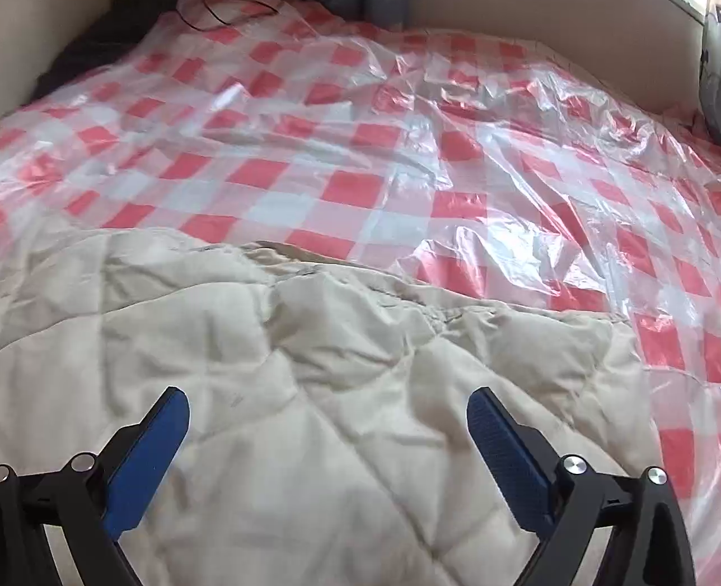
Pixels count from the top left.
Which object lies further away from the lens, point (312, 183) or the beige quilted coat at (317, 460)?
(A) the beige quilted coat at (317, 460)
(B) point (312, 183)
(B) point (312, 183)
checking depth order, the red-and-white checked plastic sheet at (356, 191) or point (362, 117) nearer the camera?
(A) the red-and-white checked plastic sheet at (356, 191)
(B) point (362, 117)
(A) the red-and-white checked plastic sheet at (356, 191)
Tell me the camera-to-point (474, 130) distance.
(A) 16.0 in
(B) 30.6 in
(A) 16.0 in
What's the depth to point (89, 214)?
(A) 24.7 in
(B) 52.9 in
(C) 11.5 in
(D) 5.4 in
(C) 11.5 in
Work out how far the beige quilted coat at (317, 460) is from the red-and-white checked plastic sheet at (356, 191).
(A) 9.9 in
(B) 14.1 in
(A) 9.9 in
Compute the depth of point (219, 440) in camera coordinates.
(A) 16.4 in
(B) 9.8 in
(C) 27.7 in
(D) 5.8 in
(D) 5.8 in
